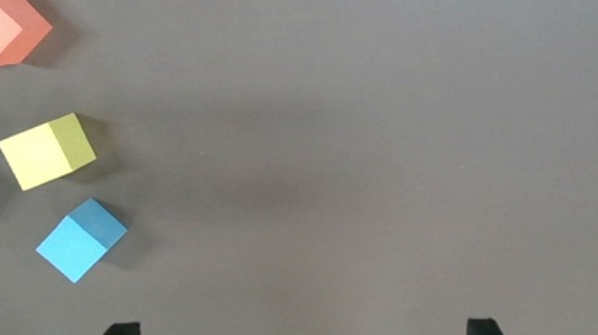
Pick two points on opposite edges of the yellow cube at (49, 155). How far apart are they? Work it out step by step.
Physical span ≈ 5.8 cm
Edge pixels: (37, 127), (58, 177)
Apparent span = √((58 - 37)² + (177 - 127)²) = 54 px
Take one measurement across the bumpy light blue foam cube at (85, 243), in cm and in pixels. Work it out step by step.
Physical span ≈ 5.9 cm
Edge pixels: (62, 220), (99, 257)
Apparent span = √((99 - 62)² + (257 - 220)²) = 52 px
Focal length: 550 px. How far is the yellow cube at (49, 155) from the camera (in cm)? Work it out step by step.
Depth = focal length × physical span / apparent span = 550 × 5.8 / 54 = 59.1 cm
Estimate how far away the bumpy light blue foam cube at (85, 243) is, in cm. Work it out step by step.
Depth = focal length × physical span / apparent span = 550 × 5.9 / 52 = 62.4 cm
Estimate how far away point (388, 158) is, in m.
0.649
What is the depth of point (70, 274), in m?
0.627
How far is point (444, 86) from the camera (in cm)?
62.9
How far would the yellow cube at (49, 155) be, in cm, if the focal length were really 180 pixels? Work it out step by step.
Depth = focal length × physical span / apparent span = 180 × 5.8 / 54 = 19.3 cm
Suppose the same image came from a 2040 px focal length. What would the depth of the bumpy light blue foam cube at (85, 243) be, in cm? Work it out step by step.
Depth = focal length × physical span / apparent span = 2040 × 5.9 / 52 = 231.5 cm
